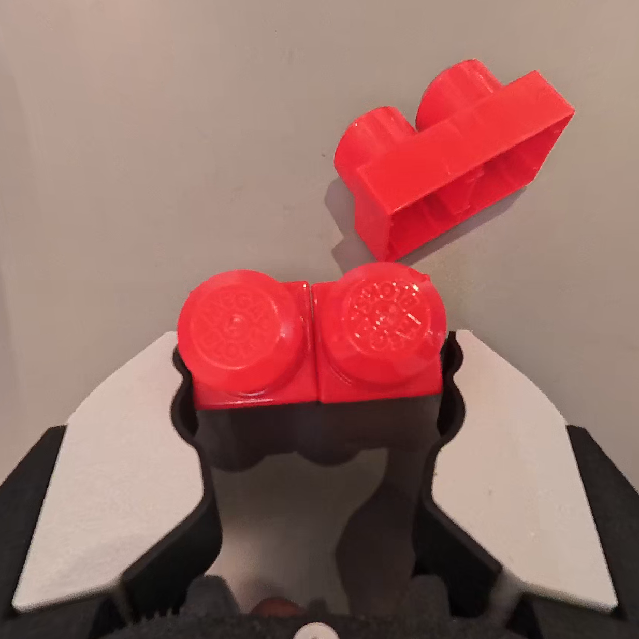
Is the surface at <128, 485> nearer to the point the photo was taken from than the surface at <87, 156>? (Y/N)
Y

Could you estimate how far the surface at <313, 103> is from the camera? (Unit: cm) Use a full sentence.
In this image, the depth of the surface at <313, 103> is roughly 16.7cm.

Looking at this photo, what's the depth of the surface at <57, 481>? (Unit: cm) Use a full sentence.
From where the picture was taken, the surface at <57, 481> is about 7.3cm away.

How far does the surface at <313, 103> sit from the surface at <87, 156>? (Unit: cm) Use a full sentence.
The 3D distance between the surface at <87, 156> and the surface at <313, 103> comes to 8.7cm.

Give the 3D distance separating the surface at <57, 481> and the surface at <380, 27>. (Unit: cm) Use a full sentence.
The real-world distance between the surface at <57, 481> and the surface at <380, 27> is approximately 18.8cm.

